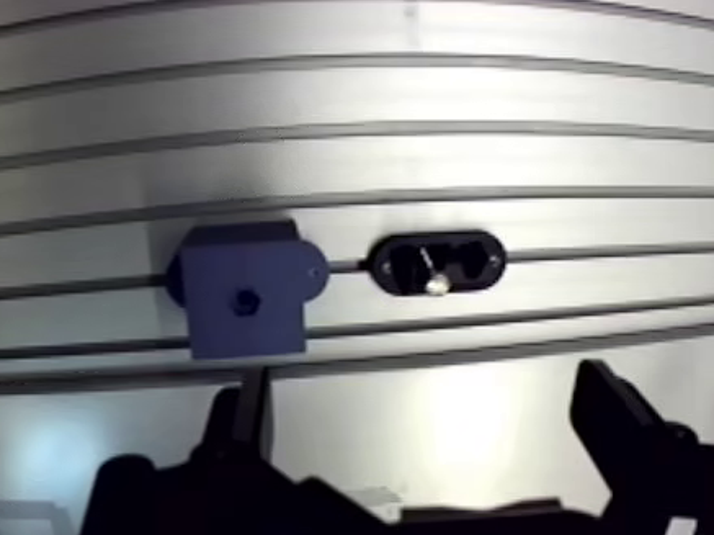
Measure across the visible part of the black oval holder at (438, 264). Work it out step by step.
Real size ≈ 10.7 cm
Edges: (363, 266), (505, 260)
Size in the image = √((505 − 363)² + (266 − 260)²) = 142 px
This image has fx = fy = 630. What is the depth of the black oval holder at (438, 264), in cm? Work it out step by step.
Distance from the camera = focal length × real size ÷ size in the image = 630 × 10.7 ÷ 142 = 47.5 cm
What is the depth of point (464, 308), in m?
0.48
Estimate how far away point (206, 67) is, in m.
0.42
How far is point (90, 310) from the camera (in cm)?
45.8
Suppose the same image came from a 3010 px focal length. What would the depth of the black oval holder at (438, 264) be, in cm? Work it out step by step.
Distance from the camera = focal length × real size ÷ size in the image = 3010 × 10.7 ÷ 142 = 226.8 cm
